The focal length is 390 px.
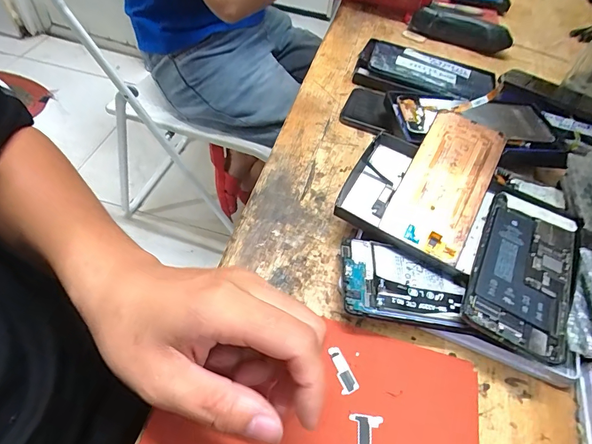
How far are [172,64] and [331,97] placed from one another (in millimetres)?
440

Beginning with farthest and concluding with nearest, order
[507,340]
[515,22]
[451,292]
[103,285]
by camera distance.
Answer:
[515,22], [451,292], [507,340], [103,285]

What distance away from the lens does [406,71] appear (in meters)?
0.468

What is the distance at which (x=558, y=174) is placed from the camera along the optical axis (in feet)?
1.291

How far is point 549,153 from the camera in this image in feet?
1.225

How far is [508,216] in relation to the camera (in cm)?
32.7

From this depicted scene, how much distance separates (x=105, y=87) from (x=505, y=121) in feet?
5.330

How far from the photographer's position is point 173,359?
0.194 m

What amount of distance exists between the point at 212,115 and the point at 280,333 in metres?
0.701

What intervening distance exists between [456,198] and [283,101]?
526 mm

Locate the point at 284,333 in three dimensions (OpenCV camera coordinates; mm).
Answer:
(-5, 54, 188)

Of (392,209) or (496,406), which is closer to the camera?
(496,406)

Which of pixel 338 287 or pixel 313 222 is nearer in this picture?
pixel 338 287

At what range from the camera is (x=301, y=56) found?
848mm

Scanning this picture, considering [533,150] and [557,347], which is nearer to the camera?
[557,347]

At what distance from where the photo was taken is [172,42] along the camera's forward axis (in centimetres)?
73.6

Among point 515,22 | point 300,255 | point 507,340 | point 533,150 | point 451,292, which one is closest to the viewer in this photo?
point 507,340

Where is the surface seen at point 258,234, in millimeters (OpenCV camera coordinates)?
(-33, 11, 339)

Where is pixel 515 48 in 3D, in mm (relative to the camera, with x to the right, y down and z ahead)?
(294, -232, 521)

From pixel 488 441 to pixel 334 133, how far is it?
31.1 cm

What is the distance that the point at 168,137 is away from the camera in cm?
86.9

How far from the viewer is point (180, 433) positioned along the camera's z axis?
23.6 cm

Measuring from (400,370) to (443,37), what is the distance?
1.553ft
